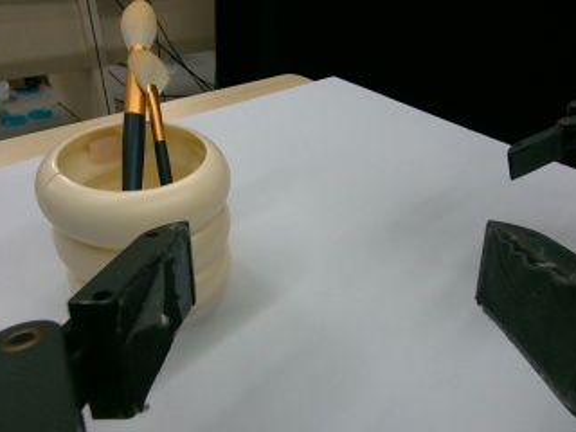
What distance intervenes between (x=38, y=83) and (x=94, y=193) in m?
2.40

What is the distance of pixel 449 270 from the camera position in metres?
0.31

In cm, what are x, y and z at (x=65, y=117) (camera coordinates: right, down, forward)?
(-104.3, -46.2, 187.9)

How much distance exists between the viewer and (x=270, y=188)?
0.38 metres

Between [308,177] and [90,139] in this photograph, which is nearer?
[90,139]

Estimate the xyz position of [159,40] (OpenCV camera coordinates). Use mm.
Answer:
(-529, -725, 1634)

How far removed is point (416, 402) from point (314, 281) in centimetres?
10.6

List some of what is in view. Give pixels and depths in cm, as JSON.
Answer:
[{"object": "brush holder", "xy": [132, 209], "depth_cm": 19.2}, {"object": "brushes", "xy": [141, 99], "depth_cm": 24.4}]

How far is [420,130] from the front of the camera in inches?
20.52

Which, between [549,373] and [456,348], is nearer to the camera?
[549,373]

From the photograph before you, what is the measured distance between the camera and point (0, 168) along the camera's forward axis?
14.67 inches

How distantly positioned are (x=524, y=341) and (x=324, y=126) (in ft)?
1.48

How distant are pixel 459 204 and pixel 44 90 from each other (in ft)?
7.62

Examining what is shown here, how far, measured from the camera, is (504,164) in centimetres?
46.4

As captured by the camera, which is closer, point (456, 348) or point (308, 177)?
point (456, 348)

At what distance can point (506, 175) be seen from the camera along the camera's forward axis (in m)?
0.44

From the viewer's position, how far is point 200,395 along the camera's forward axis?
217 mm

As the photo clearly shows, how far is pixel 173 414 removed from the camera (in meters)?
0.21
